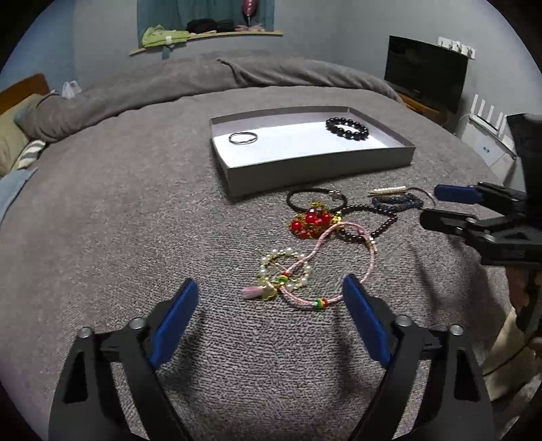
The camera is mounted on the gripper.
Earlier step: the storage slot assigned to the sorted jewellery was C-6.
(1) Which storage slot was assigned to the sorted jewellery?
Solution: C-6
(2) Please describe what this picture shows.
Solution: Robot grippers reach over a grey bed where bracelets and beaded jewellery lie in and around a shallow tray with a white inside.
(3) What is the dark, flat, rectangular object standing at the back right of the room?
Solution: A monitor or TV screen
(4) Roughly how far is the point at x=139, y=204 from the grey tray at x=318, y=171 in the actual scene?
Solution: ~8.5 inches
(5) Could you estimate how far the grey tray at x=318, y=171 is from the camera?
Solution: ~8.8 inches
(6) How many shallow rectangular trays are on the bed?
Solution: One
